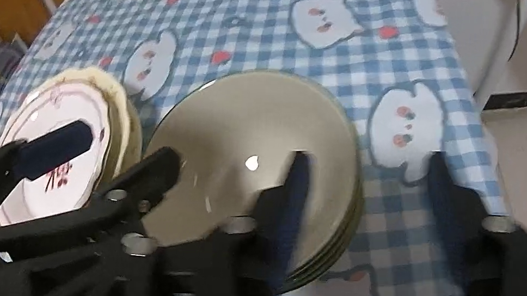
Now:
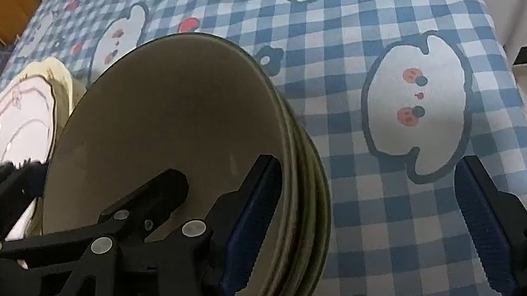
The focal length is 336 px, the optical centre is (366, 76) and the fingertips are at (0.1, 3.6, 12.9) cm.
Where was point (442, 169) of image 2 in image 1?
[424, 178]
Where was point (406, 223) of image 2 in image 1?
[399, 214]
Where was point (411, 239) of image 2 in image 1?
[403, 225]
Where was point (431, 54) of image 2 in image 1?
[418, 97]
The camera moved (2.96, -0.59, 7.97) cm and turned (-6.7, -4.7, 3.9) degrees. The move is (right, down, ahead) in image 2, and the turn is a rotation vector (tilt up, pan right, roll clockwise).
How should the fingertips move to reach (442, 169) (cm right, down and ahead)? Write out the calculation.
Match in image 1: (424, 178)
Lens distortion: small
With the camera's turn undone = (424, 178) rotated by (6.7, 4.7, -3.9) degrees = (456, 133)
Shift in y = 133 − 169 = -36 px
Pixels from centre = 133 − 76 = 57 px
Depth = (focal length × move down − pixels from centre × move ahead) ÷ shift = (336 × (-0.59) − 57 × 7.97) ÷ (-36) = (-198.24 − 454.29) ÷ (-36) = -652.53 ÷ (-36) = 18.1 cm
Right of the camera ≈ 4.3 cm
Down from the camera ≈ 5.3 cm
Offset = (right, down, depth) − fingertips = (4.3, 5.3, 18.1) − (0.1, 3.6, 12.9) = (4.2, 1.7, 5.2) cm
Between the fingers? no
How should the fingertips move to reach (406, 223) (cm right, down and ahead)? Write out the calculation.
Match in image 1: (399, 214)
Lens distortion: large, but it mostly cancels out here
With the camera's turn undone = (399, 214) rotated by (6.7, 4.7, -3.9) degrees = (433, 168)
Shift in y = 168 − 223 = -55 px
Pixels from centre = 168 − 76 = 92 px
Depth = (focal length × move down − pixels from centre × move ahead) ÷ shift = (336 × (-0.59) − 92 × 7.97) ÷ (-55) = (-198.24 − 733.24) ÷ (-55) = -931.48 ÷ (-55) = 16.9 cm
Right of the camera ≈ 2.2 cm
Down from the camera ≈ 8.0 cm
Offset = (right, down, depth) − fingertips = (2.2, 8.0, 16.9) − (0.1, 3.6, 12.9) = (2.1, 4.4, 4.0) cm
Between the fingers? no
